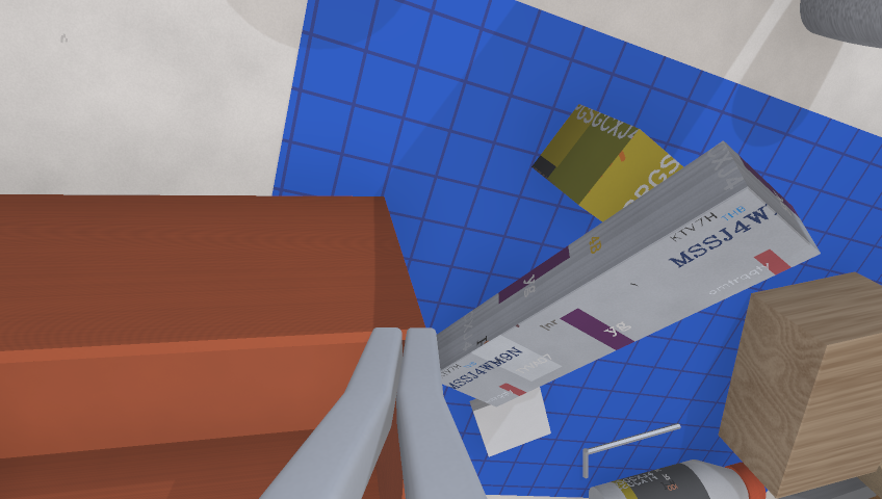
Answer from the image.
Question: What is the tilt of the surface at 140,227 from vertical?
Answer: Approximately 0°

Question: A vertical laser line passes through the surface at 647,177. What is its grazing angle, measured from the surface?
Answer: Approximately 90°

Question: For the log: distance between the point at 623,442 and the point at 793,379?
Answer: Approximately 12.0 cm

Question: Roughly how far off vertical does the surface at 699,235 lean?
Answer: Approximately 64°

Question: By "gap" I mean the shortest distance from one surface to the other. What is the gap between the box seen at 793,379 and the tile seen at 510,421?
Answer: Approximately 14.5 cm

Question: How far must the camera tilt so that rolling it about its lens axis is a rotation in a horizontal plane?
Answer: Approximately 29°

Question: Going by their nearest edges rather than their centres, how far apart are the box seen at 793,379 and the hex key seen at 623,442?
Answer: Approximately 3.8 cm

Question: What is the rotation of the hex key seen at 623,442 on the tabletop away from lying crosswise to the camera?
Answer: Approximately 8°

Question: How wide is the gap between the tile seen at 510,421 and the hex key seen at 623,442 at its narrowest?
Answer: Approximately 4.5 cm

